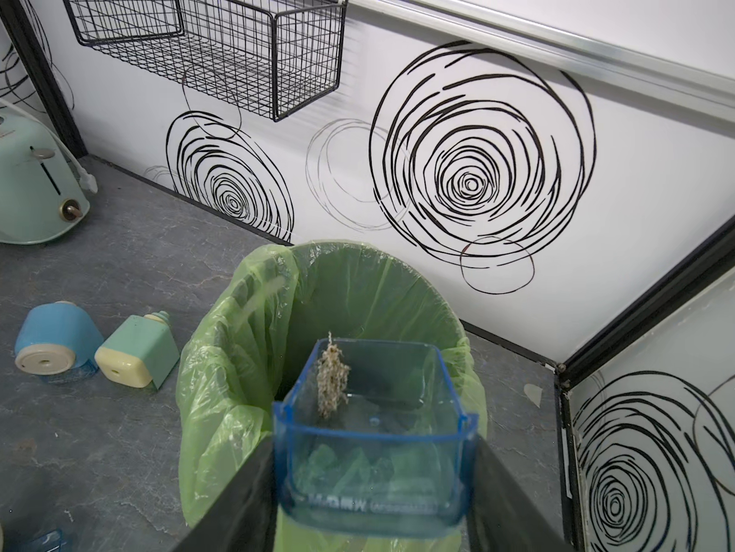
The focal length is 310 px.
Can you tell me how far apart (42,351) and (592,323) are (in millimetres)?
772

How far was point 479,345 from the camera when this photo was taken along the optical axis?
1.884 ft

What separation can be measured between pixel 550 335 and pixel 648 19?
438 millimetres

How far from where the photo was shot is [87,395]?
40.2 centimetres

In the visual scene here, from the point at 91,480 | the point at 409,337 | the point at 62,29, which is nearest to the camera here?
the point at 409,337

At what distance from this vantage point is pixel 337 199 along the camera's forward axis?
58.5 centimetres

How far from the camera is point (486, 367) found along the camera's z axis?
54.6 cm

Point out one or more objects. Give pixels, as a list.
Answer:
- tray (374,429)

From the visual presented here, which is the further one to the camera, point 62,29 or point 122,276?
point 62,29

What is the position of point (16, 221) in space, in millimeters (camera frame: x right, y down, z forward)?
(-552, -80, 489)

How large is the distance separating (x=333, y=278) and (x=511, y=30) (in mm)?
318

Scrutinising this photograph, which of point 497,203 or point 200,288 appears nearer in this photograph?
point 497,203

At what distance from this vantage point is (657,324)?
0.450 meters

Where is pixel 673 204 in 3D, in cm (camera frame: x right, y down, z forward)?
(39.0, -8.5, 38.6)

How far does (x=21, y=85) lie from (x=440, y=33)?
0.847 metres

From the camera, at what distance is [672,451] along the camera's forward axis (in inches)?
14.26

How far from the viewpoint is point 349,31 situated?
41.3 cm

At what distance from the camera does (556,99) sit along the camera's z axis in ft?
1.225
